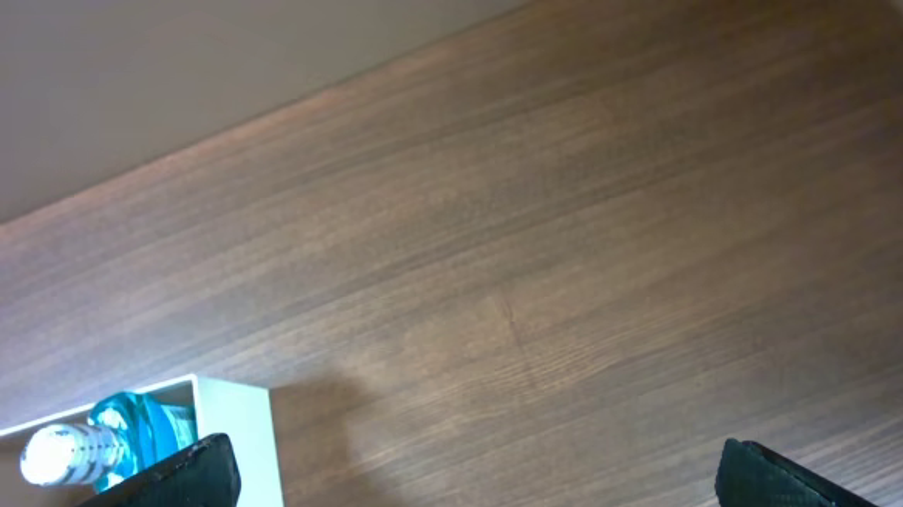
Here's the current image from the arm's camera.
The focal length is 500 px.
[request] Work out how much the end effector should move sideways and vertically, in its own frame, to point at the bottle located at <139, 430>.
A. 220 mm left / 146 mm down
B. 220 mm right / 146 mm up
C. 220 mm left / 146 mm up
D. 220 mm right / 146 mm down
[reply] A
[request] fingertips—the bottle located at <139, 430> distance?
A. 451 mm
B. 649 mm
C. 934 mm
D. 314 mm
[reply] D
